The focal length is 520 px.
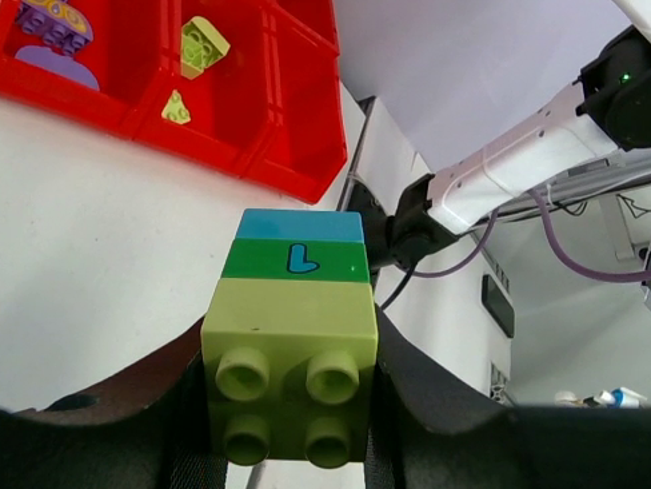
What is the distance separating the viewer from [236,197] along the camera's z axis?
1.796 ft

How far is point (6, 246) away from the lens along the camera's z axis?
355mm

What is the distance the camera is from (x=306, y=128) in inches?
24.37

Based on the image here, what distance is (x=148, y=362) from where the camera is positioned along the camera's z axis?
95mm

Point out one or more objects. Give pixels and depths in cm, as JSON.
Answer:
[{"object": "red tray", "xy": [115, 26], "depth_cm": 45.6}]

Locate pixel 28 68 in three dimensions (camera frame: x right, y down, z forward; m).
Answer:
(-0.203, -0.120, 0.351)

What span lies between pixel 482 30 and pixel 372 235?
1.104 feet

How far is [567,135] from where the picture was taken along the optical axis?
0.470 metres

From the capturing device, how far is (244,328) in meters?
0.092

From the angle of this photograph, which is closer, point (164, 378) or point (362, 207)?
point (164, 378)

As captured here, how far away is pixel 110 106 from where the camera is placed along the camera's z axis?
400 millimetres

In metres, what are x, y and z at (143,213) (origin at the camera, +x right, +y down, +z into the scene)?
(-0.158, -0.027, 0.450)

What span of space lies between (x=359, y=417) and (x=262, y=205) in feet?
1.613

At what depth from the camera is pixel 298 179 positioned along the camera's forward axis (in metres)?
0.570

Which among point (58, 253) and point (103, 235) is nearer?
point (58, 253)

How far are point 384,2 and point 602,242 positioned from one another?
644 millimetres

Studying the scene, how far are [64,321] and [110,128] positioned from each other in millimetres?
154

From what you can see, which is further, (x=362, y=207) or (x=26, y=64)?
(x=362, y=207)
